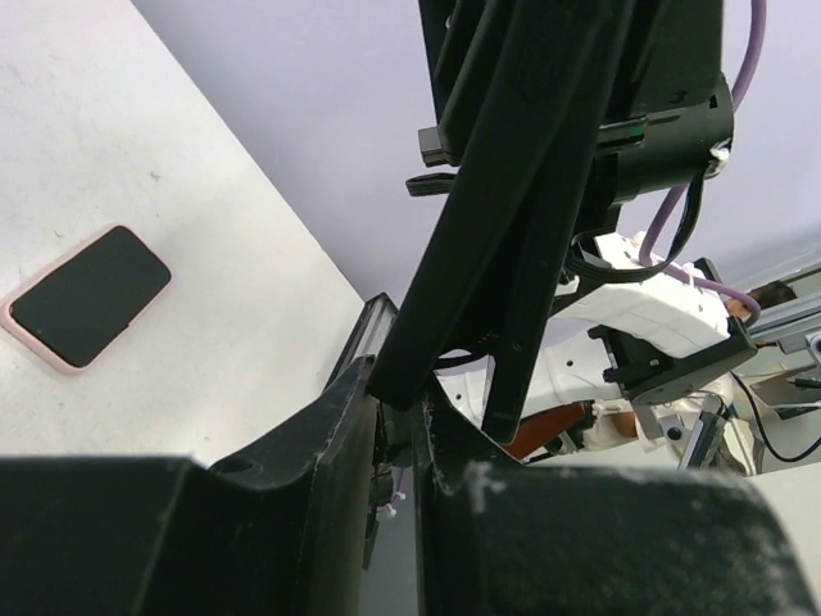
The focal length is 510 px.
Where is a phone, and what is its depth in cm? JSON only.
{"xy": [72, 311], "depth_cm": 40.4}
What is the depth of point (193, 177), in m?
0.593
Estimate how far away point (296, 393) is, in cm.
60.2
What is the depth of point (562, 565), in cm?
3.0
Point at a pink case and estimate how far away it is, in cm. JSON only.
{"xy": [32, 345], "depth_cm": 37.5}
